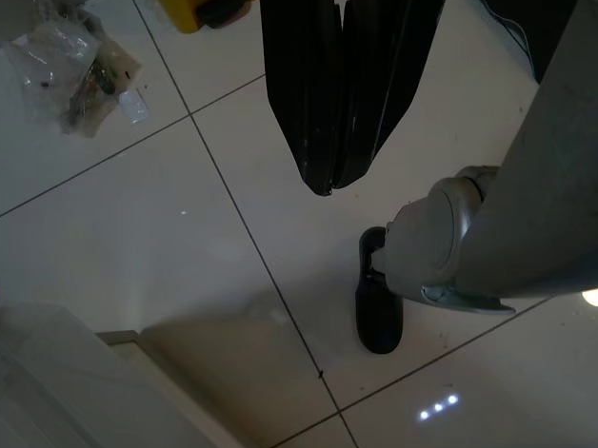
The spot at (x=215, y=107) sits 67.6 centimeters from the camera.
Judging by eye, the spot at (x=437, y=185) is 26.2 centimeters from the camera.
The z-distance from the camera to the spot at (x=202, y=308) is 63.6 centimeters.
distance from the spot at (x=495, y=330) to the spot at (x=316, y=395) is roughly 30.1 centimeters
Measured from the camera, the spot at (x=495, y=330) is 60.8 centimeters away.
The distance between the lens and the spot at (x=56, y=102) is 65.0 centimeters.
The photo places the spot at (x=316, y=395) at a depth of 61.6 centimeters.
